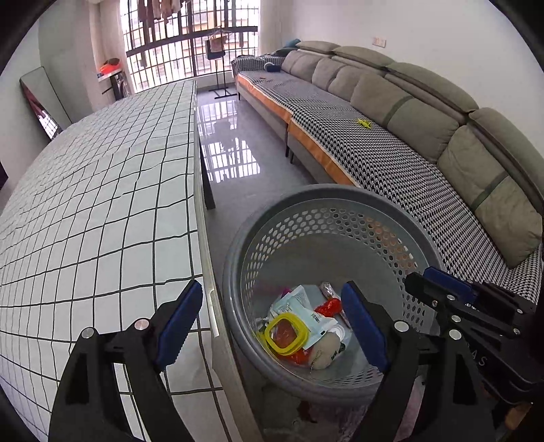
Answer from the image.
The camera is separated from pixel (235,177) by 1401 millimetres.
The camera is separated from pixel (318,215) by 296 millimetres.
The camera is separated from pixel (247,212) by 1197 millimetres.
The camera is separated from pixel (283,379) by 130 millimetres.
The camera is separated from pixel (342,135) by 887 millimetres.
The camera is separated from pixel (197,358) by 118 millimetres.
